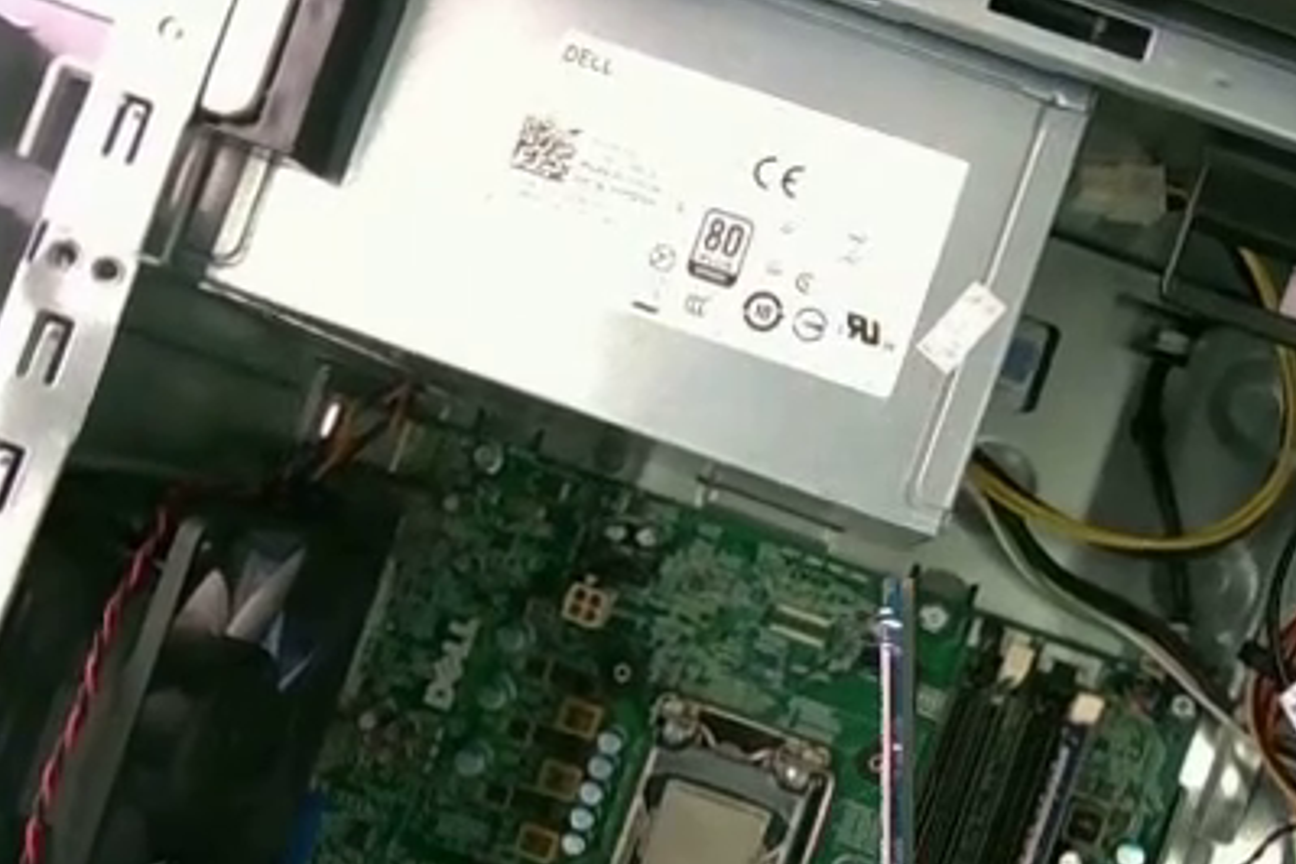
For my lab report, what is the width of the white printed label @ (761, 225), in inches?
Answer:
Approx. 1.7 inches.
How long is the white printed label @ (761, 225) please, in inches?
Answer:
Approx. 3.0 inches.
